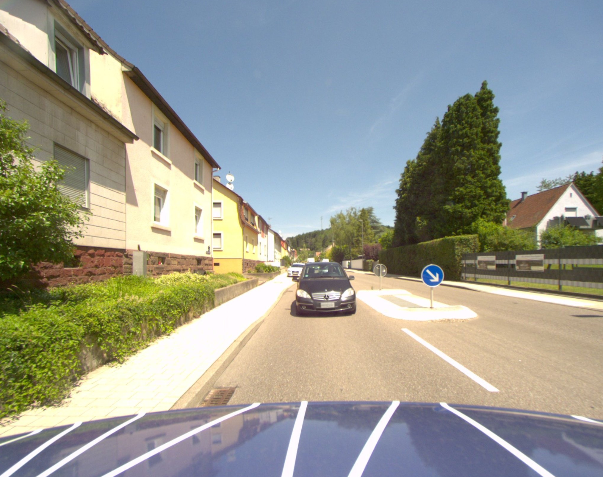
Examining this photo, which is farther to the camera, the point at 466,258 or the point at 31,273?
the point at 466,258

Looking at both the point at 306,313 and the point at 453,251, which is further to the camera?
the point at 453,251

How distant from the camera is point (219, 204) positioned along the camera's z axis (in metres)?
25.7

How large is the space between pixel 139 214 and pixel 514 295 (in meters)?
15.1

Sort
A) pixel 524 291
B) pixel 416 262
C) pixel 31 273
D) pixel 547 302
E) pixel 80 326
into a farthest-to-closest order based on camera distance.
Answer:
pixel 416 262, pixel 524 291, pixel 547 302, pixel 31 273, pixel 80 326

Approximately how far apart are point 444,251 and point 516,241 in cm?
389

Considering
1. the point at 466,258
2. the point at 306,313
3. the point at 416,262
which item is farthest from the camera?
the point at 416,262

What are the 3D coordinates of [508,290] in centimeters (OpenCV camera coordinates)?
(967, 247, 1230)

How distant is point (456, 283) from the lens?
1646 cm

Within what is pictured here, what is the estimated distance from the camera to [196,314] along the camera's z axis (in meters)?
6.83

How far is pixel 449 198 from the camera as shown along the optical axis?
2050 centimetres

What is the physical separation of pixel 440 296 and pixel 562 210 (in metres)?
27.3

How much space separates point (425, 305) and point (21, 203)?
10557 mm

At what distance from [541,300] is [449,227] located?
1113cm

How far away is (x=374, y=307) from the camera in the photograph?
9.57 metres

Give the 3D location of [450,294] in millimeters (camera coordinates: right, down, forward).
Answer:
(6962, 2653, 12276)

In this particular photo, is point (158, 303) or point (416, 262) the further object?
point (416, 262)

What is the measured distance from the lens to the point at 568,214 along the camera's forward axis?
2849 centimetres

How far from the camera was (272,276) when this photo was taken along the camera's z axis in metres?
24.8

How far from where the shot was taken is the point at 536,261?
36.4ft

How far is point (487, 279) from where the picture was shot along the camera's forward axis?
1414 cm

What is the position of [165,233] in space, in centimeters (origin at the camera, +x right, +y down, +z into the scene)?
(-560, -14, 1137)

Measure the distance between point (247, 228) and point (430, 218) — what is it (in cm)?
1676
